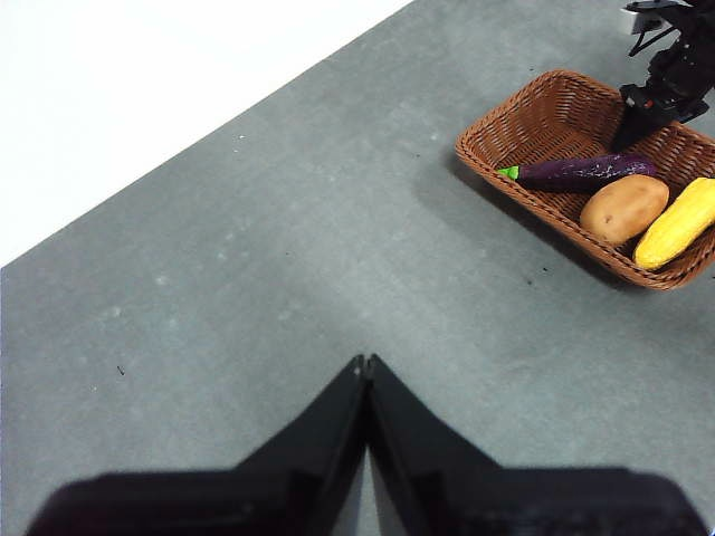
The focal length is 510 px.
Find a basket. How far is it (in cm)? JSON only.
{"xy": [564, 116], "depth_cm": 66.9}
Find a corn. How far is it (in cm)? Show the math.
Location: (688, 217)
Opposite edges: (666, 211), (693, 239)
Size in the image = √((693 − 666)² + (239 − 211)²) = 39 px
Real size ≈ 3.7 cm
Depth = focal length × real size ÷ size in the image = 510 × 3.7 ÷ 39 = 48.4 cm
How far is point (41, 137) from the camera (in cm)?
65.5
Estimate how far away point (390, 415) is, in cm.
9.6
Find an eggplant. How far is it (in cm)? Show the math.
Location: (579, 175)
Opposite edges: (575, 159), (579, 192)
Size in the image = √((579 − 575)² + (192 − 159)²) = 33 px
Real size ≈ 3.8 cm
Depth = focal length × real size ÷ size in the image = 510 × 3.8 ÷ 33 = 58.7 cm
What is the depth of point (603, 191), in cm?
53.8
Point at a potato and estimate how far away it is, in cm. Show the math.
Location: (627, 206)
Opposite edges: (596, 235), (654, 177)
Size in the image = √((654 − 596)² + (235 − 177)²) = 82 px
Real size ≈ 8.5 cm
Depth = focal length × real size ÷ size in the image = 510 × 8.5 ÷ 82 = 52.9 cm
